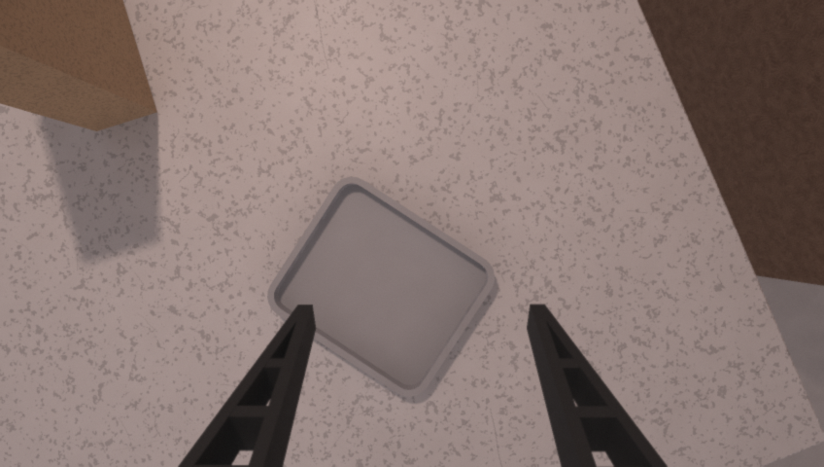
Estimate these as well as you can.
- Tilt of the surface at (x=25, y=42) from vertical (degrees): 0°
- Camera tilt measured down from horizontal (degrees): 88°
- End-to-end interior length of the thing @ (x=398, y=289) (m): 0.132 m
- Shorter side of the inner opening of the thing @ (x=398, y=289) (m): 0.111 m
